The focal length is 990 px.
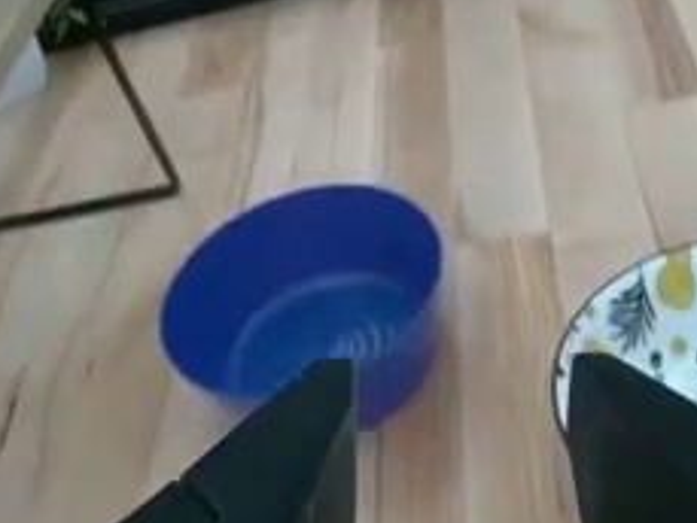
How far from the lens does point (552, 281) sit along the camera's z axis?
17.01 inches

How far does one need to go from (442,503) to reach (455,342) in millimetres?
79

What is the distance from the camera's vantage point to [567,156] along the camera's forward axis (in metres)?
0.491

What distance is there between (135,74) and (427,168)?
270mm

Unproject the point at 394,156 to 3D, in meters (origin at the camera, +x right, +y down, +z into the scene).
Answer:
(0.025, -0.057, 0.533)

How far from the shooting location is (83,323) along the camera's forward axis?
504 mm

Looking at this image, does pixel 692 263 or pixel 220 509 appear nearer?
pixel 220 509

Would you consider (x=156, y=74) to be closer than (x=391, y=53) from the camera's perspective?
No

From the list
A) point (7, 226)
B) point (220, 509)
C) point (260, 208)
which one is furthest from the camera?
point (7, 226)

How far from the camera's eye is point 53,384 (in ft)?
1.567

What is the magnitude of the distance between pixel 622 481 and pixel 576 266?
0.354 m

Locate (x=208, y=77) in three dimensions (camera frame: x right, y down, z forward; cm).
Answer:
(-9.2, -12.3, 65.6)

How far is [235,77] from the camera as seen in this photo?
0.646 meters

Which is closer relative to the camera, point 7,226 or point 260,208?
point 260,208

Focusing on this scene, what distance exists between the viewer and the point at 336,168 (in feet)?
1.767

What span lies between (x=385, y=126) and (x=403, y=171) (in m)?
0.048

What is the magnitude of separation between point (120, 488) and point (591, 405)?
352mm

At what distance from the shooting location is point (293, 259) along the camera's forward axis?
460mm

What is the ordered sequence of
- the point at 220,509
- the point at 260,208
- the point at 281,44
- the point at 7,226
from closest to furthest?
the point at 220,509 → the point at 260,208 → the point at 7,226 → the point at 281,44

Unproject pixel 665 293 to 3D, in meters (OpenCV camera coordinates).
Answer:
(0.113, 0.011, 0.347)

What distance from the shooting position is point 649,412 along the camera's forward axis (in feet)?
0.293

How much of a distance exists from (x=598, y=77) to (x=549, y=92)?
0.090 feet

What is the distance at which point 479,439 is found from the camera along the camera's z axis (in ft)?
1.255
